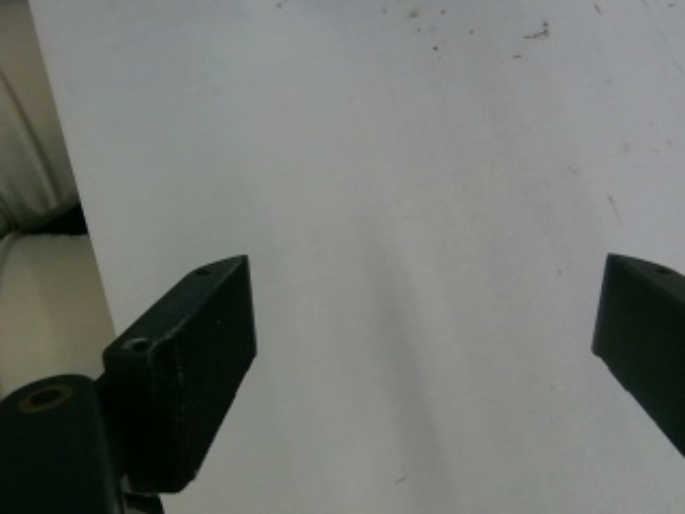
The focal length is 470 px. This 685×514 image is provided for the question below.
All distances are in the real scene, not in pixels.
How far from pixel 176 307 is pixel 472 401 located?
0.527 feet

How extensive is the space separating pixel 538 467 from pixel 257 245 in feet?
0.528

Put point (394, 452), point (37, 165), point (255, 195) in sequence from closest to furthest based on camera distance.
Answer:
point (394, 452)
point (255, 195)
point (37, 165)

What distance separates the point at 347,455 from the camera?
204mm

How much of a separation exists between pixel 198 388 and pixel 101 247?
0.575 feet

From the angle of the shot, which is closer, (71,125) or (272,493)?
(272,493)

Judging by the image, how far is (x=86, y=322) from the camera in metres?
0.334

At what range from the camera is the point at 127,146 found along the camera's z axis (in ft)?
0.766

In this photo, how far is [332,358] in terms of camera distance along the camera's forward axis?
211 millimetres

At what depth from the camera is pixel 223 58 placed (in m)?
0.237

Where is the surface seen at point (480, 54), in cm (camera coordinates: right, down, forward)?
(6.9, -10.2, 22.8)

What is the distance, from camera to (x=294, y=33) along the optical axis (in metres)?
0.237

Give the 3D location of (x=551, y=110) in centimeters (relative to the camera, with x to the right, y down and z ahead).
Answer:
(10.3, -7.2, 22.1)

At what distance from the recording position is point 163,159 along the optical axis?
231 mm

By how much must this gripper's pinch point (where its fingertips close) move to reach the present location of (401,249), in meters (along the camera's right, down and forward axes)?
(0.009, -0.010, 0.105)

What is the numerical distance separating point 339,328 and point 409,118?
106mm

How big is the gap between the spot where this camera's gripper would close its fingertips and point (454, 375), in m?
0.110

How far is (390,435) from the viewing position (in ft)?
0.670

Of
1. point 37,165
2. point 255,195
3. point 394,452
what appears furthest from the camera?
point 37,165

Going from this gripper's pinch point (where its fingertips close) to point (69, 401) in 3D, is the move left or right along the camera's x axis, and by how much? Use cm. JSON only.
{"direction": "left", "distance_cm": 5.6}

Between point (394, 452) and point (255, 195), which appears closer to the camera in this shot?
point (394, 452)

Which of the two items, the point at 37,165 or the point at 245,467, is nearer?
the point at 245,467

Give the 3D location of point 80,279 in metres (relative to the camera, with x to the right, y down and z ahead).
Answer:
(-0.188, 0.016, 0.351)

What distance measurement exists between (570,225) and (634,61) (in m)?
0.094

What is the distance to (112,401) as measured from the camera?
0.071 metres

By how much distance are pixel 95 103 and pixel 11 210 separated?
239 mm

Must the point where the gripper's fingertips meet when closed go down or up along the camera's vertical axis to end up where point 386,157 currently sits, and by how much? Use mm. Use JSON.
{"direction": "up", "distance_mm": 54}
